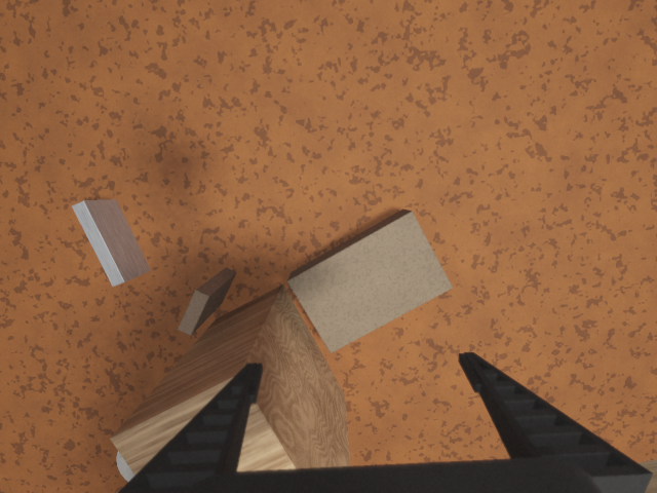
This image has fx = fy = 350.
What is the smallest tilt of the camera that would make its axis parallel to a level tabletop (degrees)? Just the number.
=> 81
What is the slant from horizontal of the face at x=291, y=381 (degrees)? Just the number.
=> 90
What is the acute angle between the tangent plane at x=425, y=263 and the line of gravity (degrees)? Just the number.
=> 90
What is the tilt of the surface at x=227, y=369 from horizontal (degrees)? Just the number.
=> 90
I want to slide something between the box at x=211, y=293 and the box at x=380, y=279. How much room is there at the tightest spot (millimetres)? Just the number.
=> 61
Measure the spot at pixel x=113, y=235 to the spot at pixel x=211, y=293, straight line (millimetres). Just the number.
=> 130
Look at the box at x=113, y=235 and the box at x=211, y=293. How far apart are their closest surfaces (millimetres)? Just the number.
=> 73
